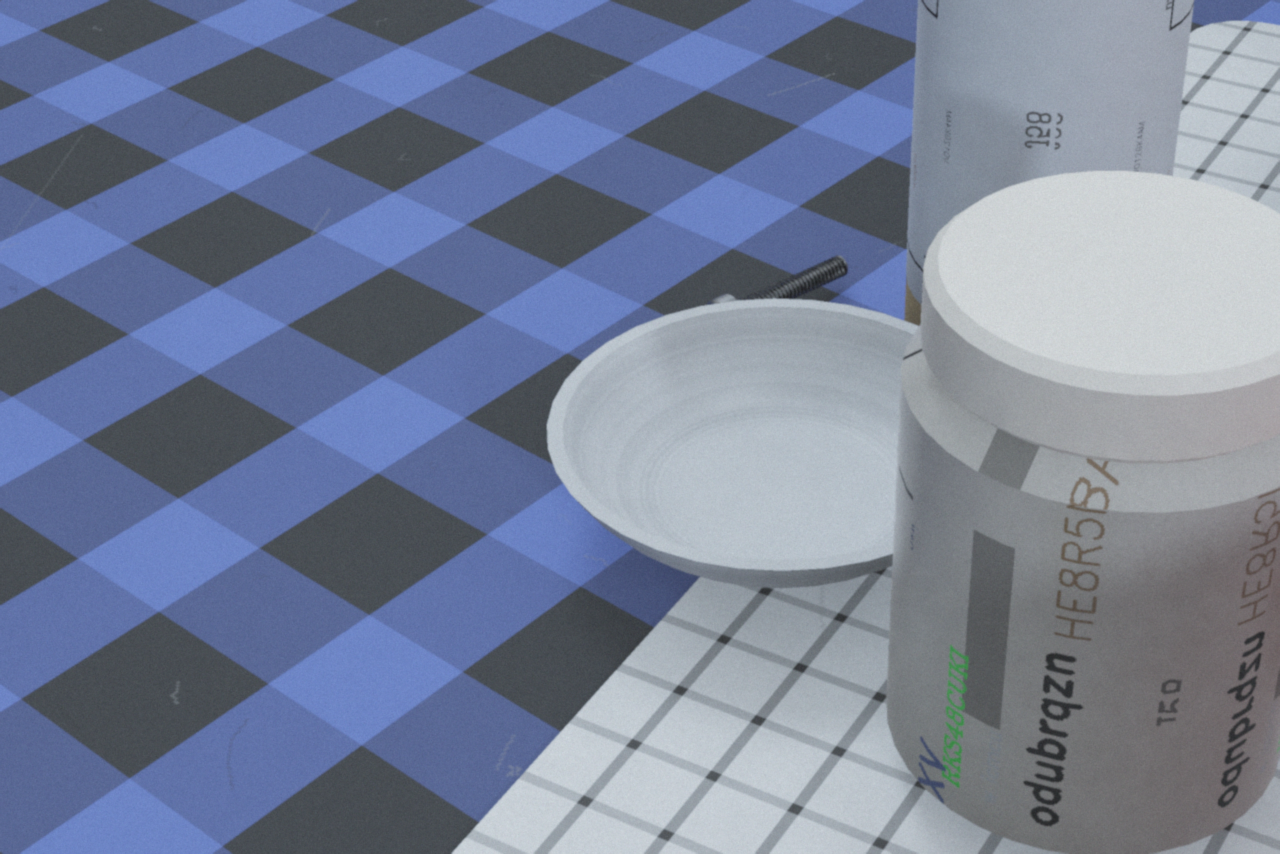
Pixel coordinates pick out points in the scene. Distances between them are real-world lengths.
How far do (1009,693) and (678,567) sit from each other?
8.1 centimetres

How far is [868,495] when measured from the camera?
1.433ft

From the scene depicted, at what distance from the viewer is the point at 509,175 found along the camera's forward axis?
552mm

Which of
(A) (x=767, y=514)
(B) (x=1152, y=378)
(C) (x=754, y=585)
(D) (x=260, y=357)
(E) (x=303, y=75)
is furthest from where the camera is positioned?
(E) (x=303, y=75)

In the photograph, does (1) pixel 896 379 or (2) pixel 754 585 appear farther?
(1) pixel 896 379

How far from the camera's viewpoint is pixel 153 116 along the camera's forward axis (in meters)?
0.582

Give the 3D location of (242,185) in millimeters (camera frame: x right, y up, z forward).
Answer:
(-96, 58, 552)

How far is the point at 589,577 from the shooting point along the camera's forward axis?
42.7cm

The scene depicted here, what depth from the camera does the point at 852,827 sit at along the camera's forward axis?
0.372 meters

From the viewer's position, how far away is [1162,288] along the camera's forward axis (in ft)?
1.071

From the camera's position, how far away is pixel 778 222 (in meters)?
0.530

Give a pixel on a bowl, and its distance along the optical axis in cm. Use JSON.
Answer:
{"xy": [742, 440], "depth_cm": 45.2}

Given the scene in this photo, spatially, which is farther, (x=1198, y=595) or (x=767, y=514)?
(x=767, y=514)

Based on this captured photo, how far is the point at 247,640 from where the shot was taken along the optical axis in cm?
41.5

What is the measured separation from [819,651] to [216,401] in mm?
147

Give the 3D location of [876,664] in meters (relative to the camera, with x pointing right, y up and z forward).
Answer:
(0.042, -0.042, 0.404)

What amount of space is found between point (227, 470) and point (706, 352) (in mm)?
99

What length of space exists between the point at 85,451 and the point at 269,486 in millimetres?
42
